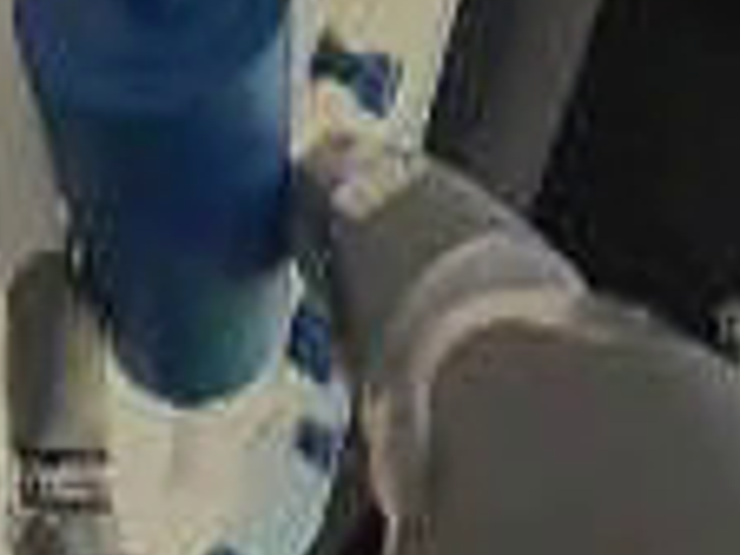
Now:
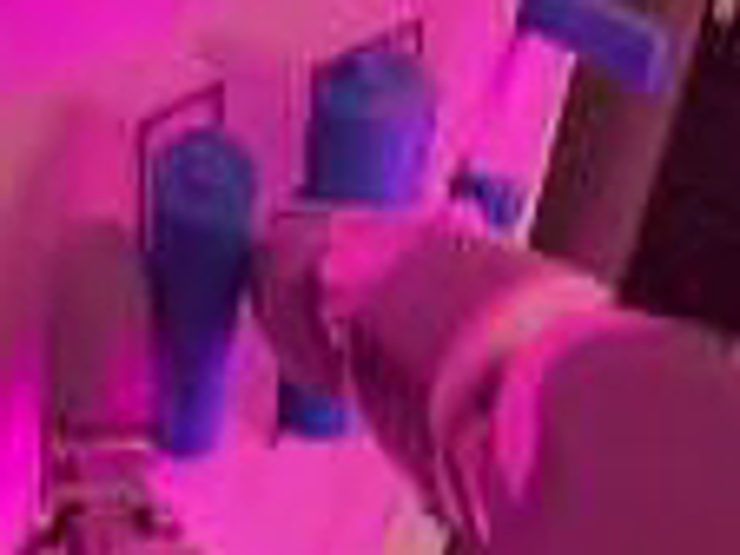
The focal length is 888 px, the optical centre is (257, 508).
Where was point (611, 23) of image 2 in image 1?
out of view
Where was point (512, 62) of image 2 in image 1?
out of view
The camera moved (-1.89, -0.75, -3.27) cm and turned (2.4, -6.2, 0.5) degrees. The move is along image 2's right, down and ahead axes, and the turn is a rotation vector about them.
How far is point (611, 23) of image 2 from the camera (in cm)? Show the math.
In image 1: out of view, so can't triangulate
Estimated depth ≈ 22.3 cm
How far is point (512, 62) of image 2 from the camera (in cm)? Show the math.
In image 1: out of view, so can't triangulate
Estimated depth ≈ 26.2 cm
